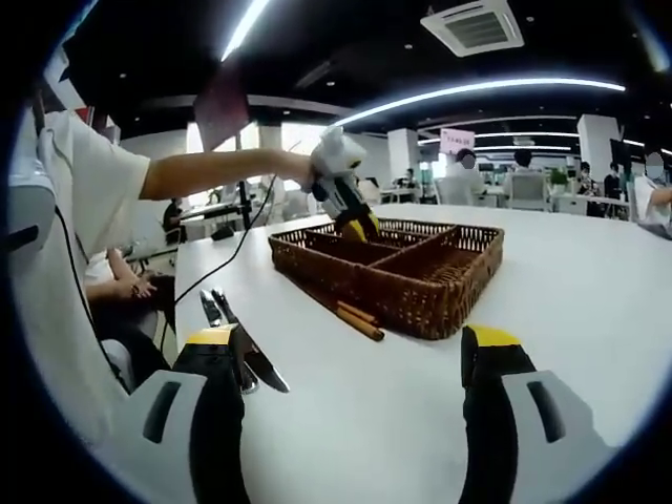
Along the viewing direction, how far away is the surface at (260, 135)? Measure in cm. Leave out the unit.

421.7

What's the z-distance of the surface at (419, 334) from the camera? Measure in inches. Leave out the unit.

6.8

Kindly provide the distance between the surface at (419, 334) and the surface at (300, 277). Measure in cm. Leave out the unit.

19.8

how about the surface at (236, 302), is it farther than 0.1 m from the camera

yes

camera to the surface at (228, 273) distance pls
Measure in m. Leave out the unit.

0.362

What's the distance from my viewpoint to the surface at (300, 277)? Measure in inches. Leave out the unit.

12.5

